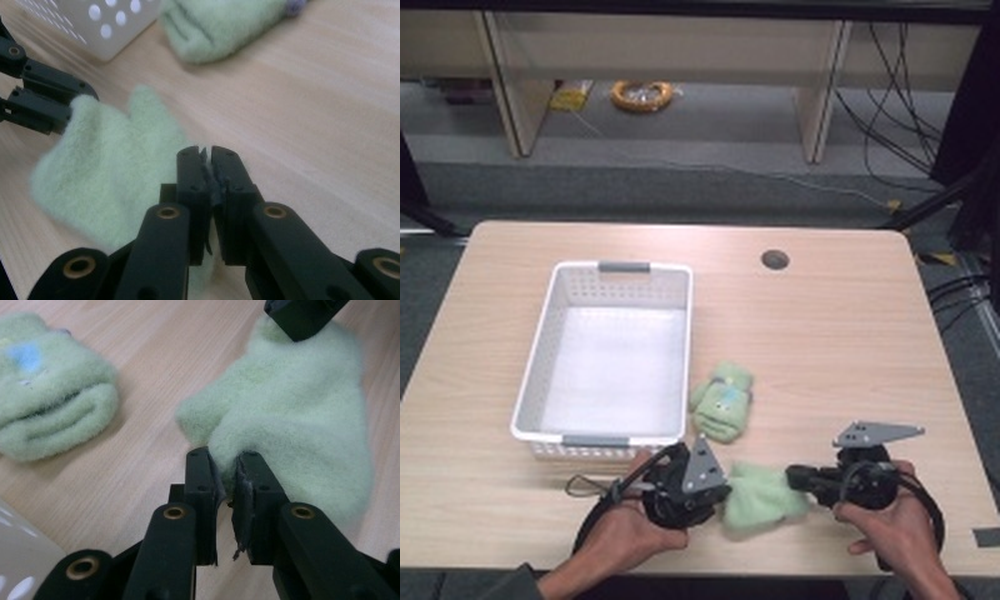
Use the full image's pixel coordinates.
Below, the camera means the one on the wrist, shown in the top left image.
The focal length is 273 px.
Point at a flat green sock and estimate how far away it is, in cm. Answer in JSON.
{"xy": [101, 181], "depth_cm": 13.7}
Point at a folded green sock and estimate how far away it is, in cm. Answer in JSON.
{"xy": [221, 24], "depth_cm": 16.3}
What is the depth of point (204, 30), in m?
0.169
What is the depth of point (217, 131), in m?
0.154
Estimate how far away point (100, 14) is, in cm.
18.7
